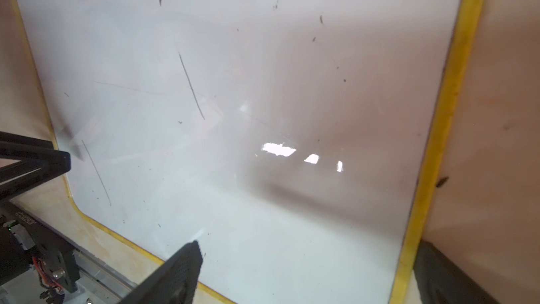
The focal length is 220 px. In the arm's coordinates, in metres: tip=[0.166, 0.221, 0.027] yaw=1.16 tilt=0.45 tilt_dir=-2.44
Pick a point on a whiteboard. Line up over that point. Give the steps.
Whiteboard: pixel (243, 92)
Going straight down, the gripper lands at: (321, 226)
Error right in the image ≈ -0.042 m
Error up in the image ≈ 0.062 m
Image right, in the arm's axes = (cos(yaw), sin(yaw)) = (cos(1.16), sin(1.16)) = (0.399, 0.917)
Image up, in the arm's axes = (-sin(yaw), cos(yaw)) = (-0.917, 0.399)
Move = error right × image right + error up × image up = -0.042 × (0.399, 0.917) + 0.062 × (-0.917, 0.399) = (-0.074, -0.014) m
Goal = tip + move = (0.166, 0.221) + (-0.074, -0.014) = (0.092, 0.207) m
Distance to move = √((-0.074)² + (-0.014)²) = 0.075 m
Already lined up (within 0.02 m)? 0.075 ≥ 0.02, so no
